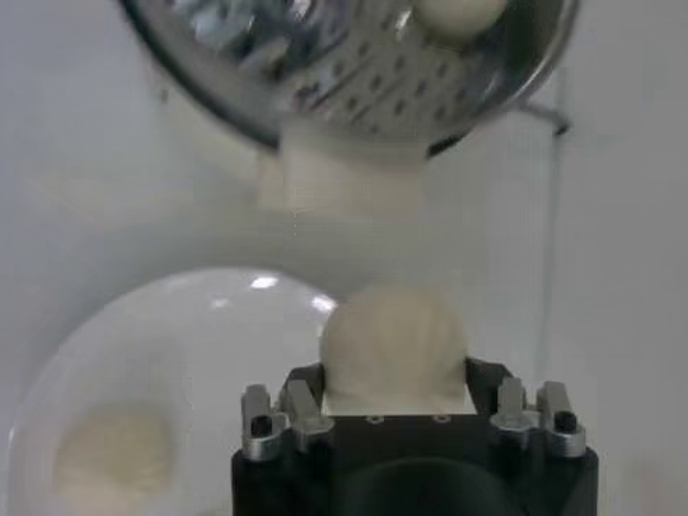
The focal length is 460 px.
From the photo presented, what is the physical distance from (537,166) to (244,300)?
0.367 m

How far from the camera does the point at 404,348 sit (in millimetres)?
215

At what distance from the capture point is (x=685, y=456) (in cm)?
55.0

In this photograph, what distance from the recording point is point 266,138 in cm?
27.6

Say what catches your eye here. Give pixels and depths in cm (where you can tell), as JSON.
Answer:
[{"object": "plate", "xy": [177, 352], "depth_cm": 40.2}, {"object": "steamer", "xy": [346, 70], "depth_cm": 31.2}, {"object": "carried baozi", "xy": [393, 344]}]

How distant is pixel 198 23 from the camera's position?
285 mm

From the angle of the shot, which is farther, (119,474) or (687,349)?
(687,349)

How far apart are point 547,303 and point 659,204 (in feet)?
0.704

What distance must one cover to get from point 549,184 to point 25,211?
521 mm

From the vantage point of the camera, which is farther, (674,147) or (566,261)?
(674,147)

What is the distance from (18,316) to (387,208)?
0.310 metres

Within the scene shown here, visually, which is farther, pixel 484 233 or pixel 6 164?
pixel 484 233

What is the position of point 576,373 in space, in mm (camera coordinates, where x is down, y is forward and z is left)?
(133, 509, -268)

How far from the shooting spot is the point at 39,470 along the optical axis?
360mm

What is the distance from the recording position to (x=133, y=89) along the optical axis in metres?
0.414

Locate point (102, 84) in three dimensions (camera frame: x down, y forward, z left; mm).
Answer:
(-147, 407, 204)

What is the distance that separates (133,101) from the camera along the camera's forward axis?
41.3cm

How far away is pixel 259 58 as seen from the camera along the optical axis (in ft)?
0.968
